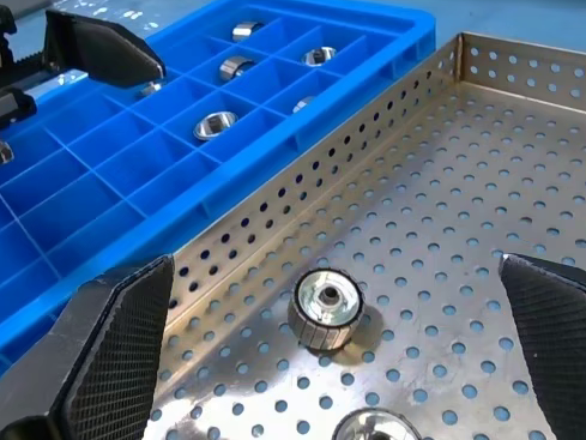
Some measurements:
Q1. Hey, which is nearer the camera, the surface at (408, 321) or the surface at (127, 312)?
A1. The surface at (127, 312).

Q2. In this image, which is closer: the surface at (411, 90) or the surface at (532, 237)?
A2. The surface at (532, 237).

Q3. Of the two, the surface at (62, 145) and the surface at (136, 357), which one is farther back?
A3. The surface at (62, 145).

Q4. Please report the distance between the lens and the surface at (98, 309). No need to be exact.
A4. Approximately 7 cm.

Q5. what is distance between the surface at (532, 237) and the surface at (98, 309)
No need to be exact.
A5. Approximately 24 cm.

